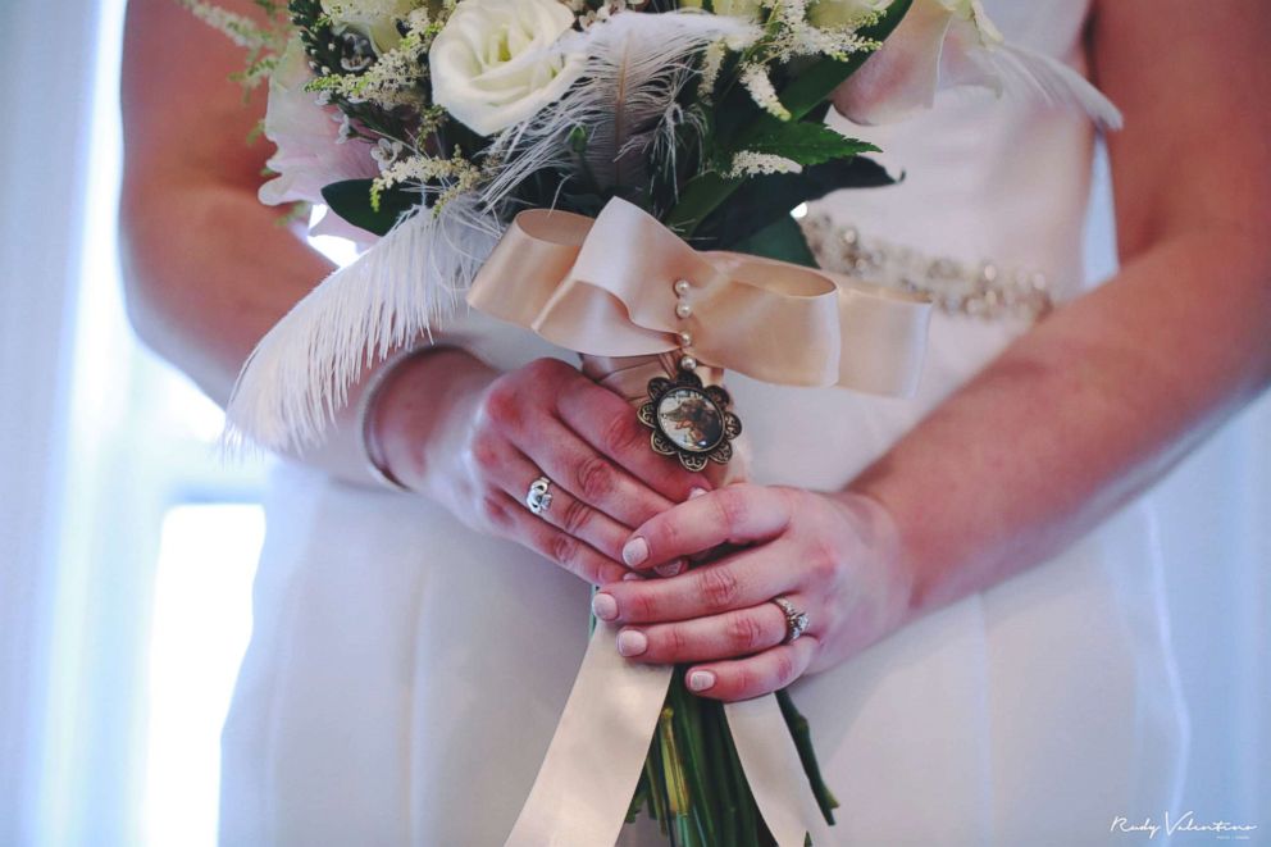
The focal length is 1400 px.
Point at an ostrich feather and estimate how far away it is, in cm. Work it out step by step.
Position in the image: (358, 324)
Endpoints: (227, 442), (481, 212)
Size in pixels = √((481 − 227)² + (442 − 212)²) = 343 px
True size ≈ 15.3 cm
Distance from the camera = focal length × true size ÷ size in pixels = 1400 × 15.3 ÷ 343 = 62.4 cm
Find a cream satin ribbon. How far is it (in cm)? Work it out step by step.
Position in the image: (725, 303)
Endpoints: (487, 260), (921, 349)
Size in pixels = √((921 − 487)² + (349 − 260)²) = 443 px
True size ≈ 19.9 cm
Distance from the camera = focal length × true size ÷ size in pixels = 1400 × 19.9 ÷ 443 = 62.9 cm
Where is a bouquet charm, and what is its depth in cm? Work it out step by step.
Position in the image: (688, 408)
Endpoints: (675, 282), (698, 469)
Size in pixels = √((698 − 675)² + (469 − 282)²) = 188 px
True size ≈ 8.4 cm
Distance from the camera = focal length × true size ÷ size in pixels = 1400 × 8.4 ÷ 188 = 62.6 cm
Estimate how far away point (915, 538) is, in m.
0.706
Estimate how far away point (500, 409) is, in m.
0.650
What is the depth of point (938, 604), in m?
0.728
